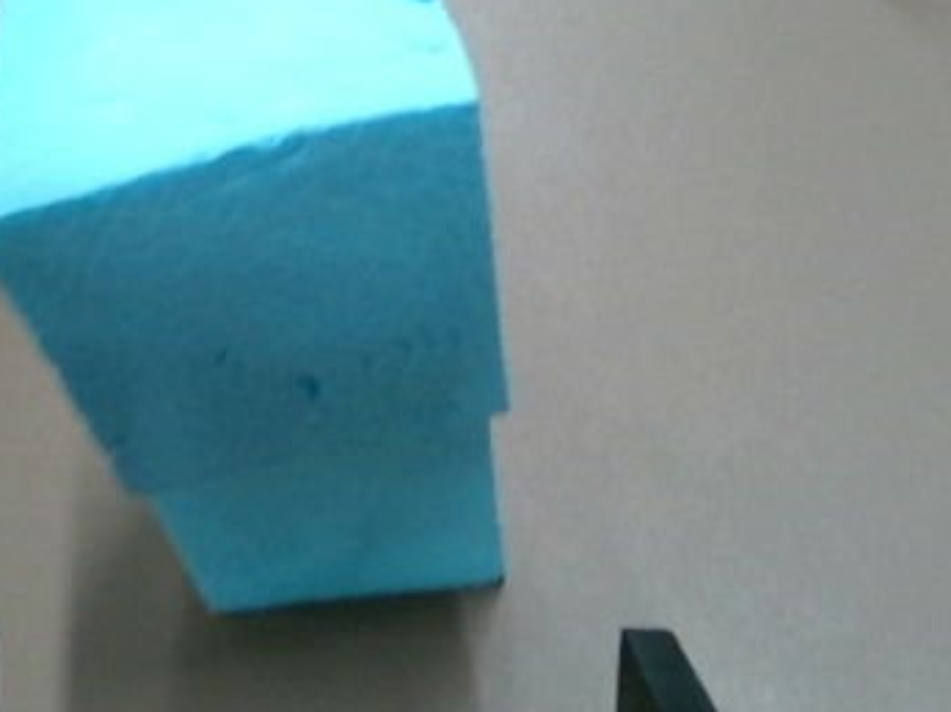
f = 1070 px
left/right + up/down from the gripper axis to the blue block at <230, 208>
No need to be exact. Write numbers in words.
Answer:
Left: eight millimetres, up: seventy millimetres.
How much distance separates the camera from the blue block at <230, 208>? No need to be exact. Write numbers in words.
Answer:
One hundred twenty-eight millimetres.
